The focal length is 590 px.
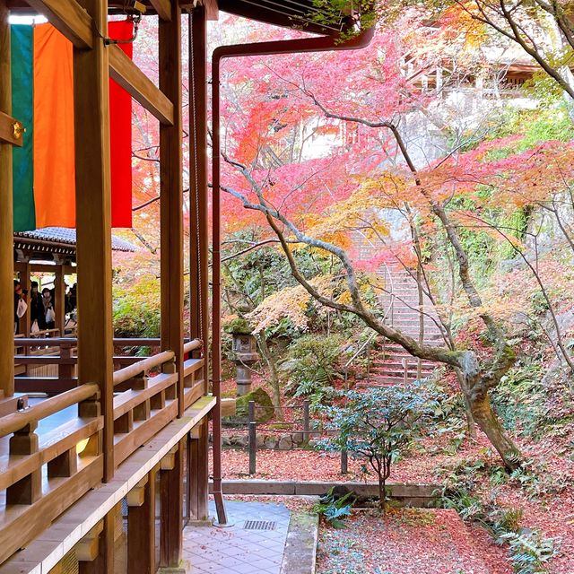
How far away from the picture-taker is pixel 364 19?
6707 millimetres

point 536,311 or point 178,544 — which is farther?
point 536,311

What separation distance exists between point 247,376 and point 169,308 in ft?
27.8

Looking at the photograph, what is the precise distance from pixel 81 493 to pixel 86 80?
2430 millimetres

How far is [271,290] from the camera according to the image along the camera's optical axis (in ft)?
55.7

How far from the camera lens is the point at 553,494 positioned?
29.8 feet

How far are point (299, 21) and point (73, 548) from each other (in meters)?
7.02

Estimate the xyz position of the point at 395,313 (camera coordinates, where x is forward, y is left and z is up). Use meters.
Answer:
(19.16, -3.52, -0.86)

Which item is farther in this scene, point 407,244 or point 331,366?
point 331,366

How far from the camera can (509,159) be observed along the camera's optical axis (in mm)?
9242

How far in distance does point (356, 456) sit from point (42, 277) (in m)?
13.2

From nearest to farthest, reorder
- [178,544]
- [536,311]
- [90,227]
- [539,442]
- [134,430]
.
1. [90,227]
2. [134,430]
3. [178,544]
4. [539,442]
5. [536,311]

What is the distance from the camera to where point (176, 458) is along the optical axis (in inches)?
232

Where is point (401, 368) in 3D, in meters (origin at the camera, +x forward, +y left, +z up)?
(16.59, -3.20, -2.27)

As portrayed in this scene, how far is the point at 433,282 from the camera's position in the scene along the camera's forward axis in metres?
17.4

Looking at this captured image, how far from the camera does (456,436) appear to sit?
12.4 metres

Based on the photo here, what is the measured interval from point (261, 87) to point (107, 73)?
732 centimetres

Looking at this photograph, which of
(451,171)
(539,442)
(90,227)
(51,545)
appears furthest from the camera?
(539,442)

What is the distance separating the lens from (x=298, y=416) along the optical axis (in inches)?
568

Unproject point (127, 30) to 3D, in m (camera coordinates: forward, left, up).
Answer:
(6.50, 1.75, 2.81)

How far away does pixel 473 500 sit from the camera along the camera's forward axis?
368 inches

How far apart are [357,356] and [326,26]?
34.0 feet

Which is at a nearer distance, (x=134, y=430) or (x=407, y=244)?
(x=134, y=430)
